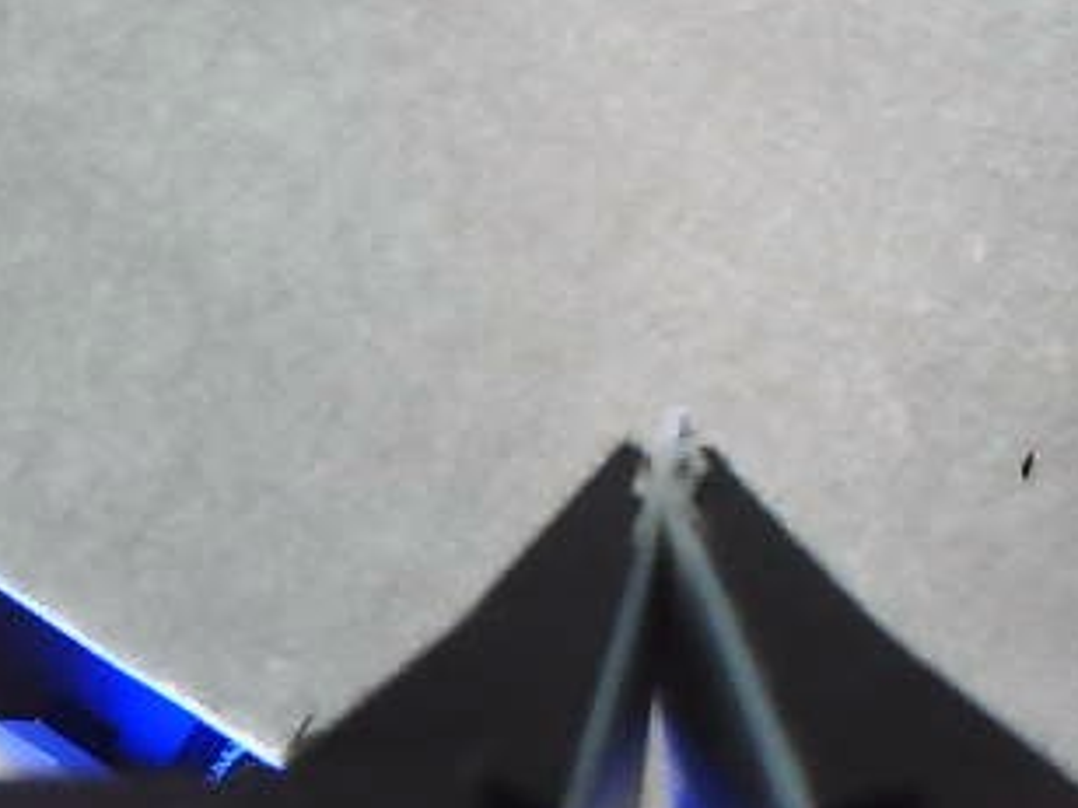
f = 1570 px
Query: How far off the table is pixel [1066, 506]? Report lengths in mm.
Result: approximately 0 mm
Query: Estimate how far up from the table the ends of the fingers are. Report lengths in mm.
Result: approximately 221 mm
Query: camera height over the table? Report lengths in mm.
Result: approximately 348 mm
